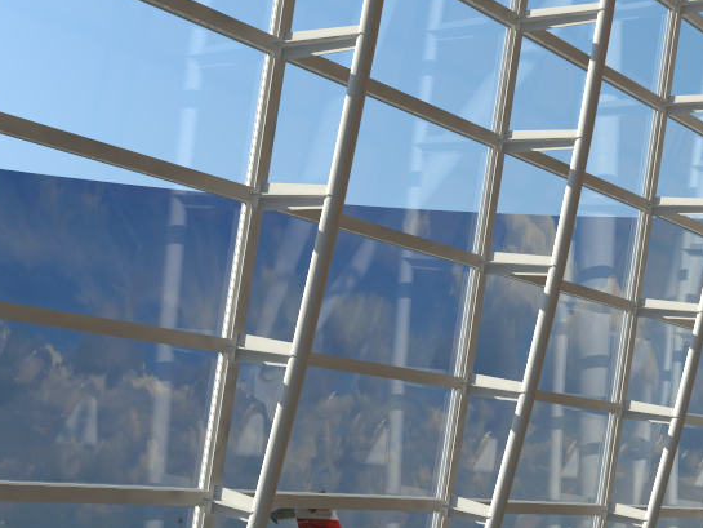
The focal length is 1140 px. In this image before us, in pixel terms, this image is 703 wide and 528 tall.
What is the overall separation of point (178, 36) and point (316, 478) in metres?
3.54

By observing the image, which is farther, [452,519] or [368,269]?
[452,519]

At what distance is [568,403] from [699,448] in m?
3.10

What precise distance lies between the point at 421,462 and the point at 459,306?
1.45 meters

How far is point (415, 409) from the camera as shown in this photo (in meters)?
9.86

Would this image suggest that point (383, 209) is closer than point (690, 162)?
Yes

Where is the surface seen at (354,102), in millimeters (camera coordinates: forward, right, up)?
(7843, 24, 1085)

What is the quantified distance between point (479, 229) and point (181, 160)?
3311 mm

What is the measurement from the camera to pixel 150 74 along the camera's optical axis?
25.8ft

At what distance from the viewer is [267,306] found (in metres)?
8.64

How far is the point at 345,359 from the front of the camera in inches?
360

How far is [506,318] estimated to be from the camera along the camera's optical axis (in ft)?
35.1

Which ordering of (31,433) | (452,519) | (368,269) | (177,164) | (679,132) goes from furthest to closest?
1. (679,132)
2. (452,519)
3. (368,269)
4. (177,164)
5. (31,433)

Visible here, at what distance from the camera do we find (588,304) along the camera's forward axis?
11681mm

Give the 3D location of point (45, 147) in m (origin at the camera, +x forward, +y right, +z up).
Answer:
(7.34, -1.91, 0.72)

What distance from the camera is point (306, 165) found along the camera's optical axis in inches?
349

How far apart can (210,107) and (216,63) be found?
12.2 inches

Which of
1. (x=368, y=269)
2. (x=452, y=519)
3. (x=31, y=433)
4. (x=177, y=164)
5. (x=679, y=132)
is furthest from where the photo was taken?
(x=679, y=132)

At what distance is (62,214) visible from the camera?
743cm

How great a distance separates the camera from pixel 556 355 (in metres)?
11.3

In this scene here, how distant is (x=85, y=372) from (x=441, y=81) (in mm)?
4142

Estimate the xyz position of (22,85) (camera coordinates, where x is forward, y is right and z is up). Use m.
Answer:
(7.22, -2.01, 1.08)

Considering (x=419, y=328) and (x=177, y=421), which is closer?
(x=177, y=421)
